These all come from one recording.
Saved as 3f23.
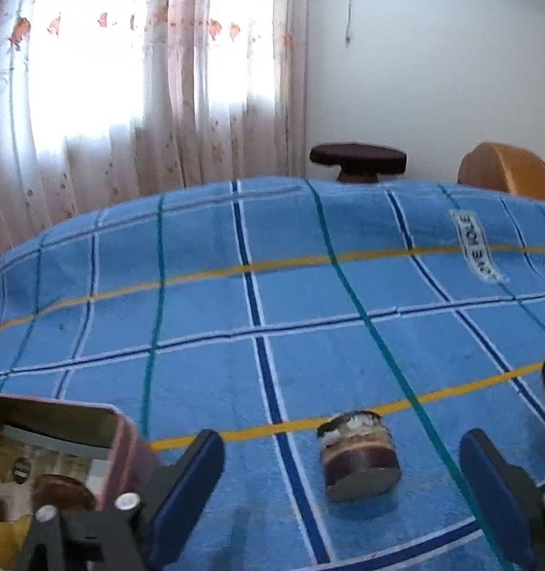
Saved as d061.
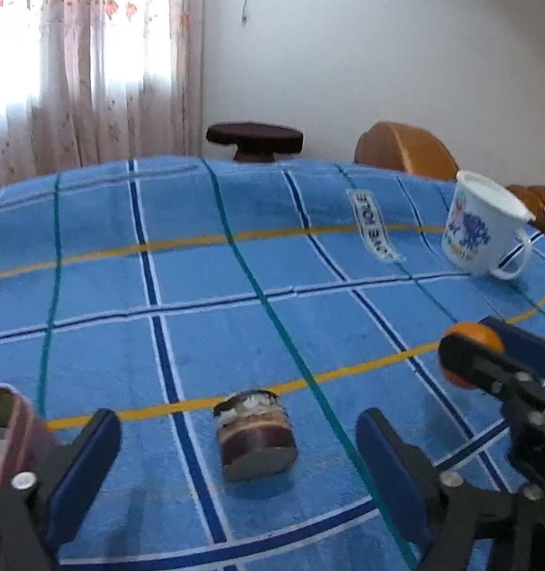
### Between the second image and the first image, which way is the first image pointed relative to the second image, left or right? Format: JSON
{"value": "left"}

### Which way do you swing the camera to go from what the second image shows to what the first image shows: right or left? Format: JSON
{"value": "left"}

